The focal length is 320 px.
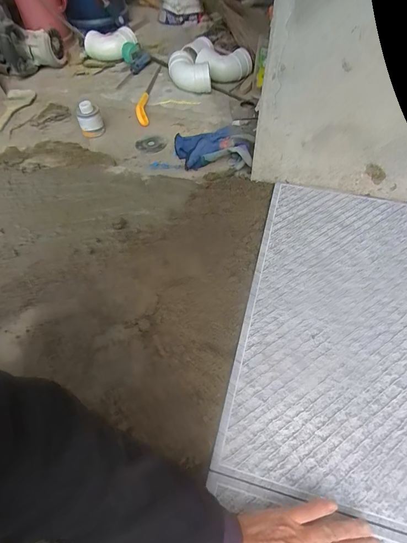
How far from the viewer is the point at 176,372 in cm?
54.8

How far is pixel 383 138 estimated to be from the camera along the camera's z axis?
1.996 ft

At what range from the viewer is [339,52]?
20.20 inches

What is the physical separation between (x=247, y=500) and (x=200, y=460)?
0.077m

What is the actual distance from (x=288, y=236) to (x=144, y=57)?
91.3 centimetres

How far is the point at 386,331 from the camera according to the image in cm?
54.3

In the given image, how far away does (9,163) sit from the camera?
908 millimetres

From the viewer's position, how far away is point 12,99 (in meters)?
1.048

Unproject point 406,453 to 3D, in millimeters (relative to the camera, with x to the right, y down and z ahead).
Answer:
(280, 252, 447)

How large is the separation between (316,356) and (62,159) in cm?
83.9

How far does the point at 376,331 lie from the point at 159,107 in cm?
85.9

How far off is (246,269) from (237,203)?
0.177 meters

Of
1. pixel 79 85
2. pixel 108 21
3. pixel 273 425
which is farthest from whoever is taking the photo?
pixel 108 21

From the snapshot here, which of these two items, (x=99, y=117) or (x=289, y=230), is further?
(x=99, y=117)

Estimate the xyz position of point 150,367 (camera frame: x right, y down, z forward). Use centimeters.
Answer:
(-9.5, 17.2, 58.0)

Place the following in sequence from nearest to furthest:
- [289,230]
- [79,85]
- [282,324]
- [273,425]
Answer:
[273,425], [282,324], [289,230], [79,85]

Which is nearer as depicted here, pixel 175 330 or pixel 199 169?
pixel 175 330

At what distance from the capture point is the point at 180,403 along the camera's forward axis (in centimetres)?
52.1

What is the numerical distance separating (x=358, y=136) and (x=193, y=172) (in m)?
0.401

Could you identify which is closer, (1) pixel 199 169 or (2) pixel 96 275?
(2) pixel 96 275

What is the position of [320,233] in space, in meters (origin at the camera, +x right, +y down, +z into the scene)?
(0.240, -0.079, 0.665)

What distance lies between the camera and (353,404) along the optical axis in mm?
484

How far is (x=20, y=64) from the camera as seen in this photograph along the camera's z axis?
3.553 ft
